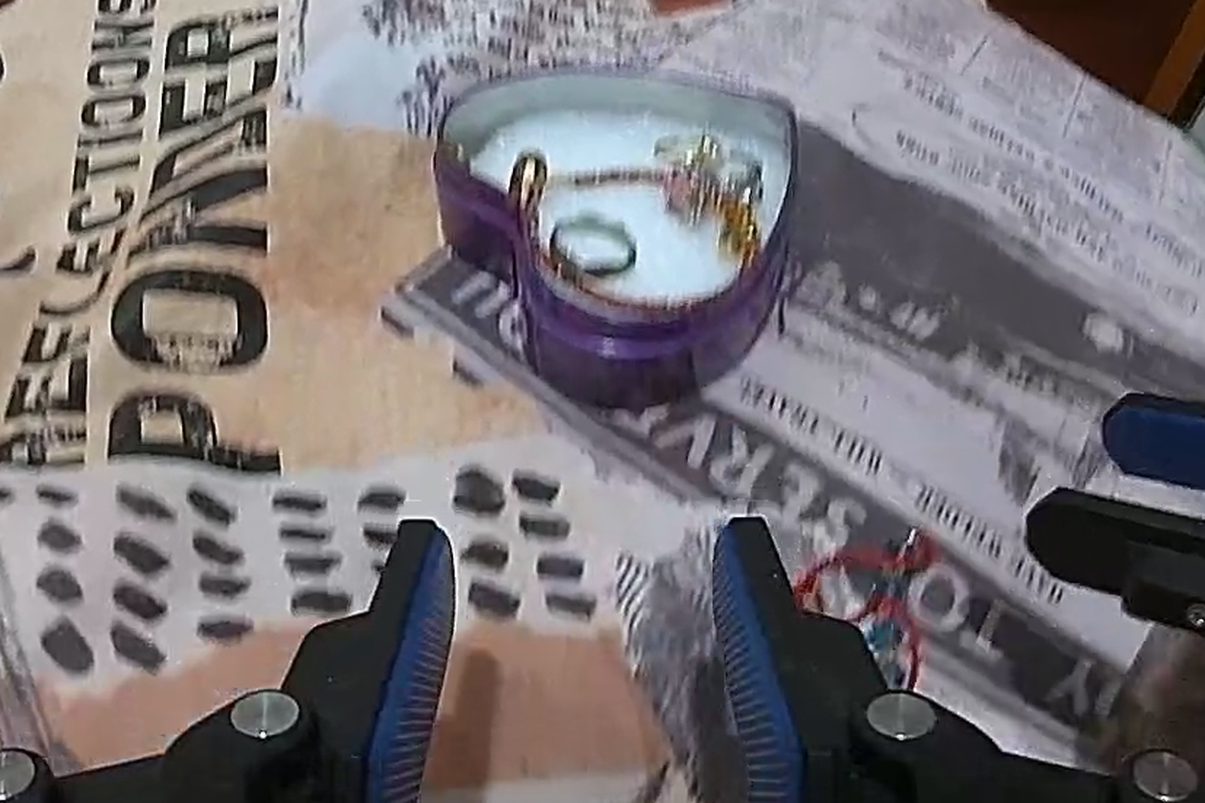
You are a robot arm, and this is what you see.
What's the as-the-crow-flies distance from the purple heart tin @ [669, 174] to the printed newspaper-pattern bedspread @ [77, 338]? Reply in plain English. The printed newspaper-pattern bedspread @ [77, 338] lies at a distance from the purple heart tin @ [669, 174] of about 162 millimeters.
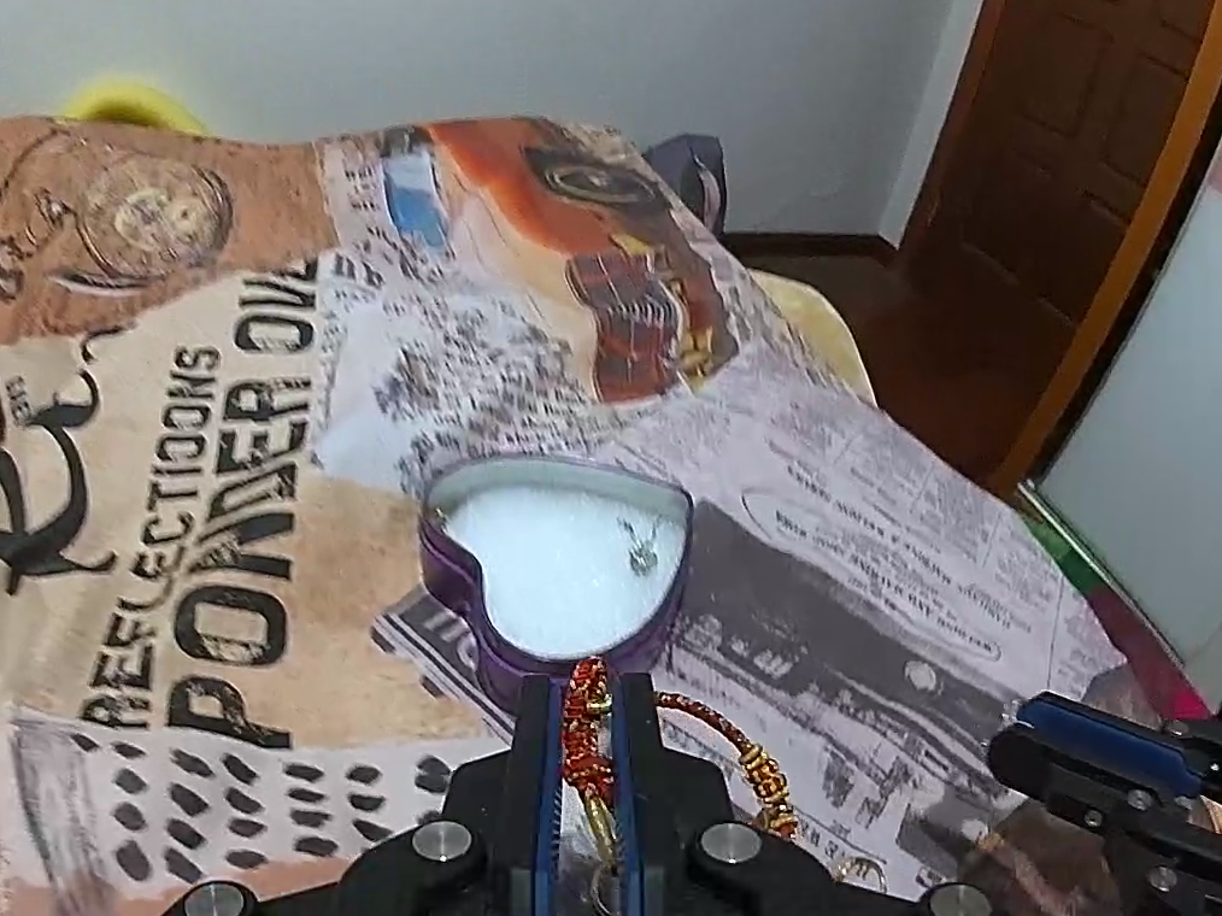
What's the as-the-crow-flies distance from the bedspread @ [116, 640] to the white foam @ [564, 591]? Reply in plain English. The white foam @ [564, 591] lies at a distance from the bedspread @ [116, 640] of about 158 millimeters.
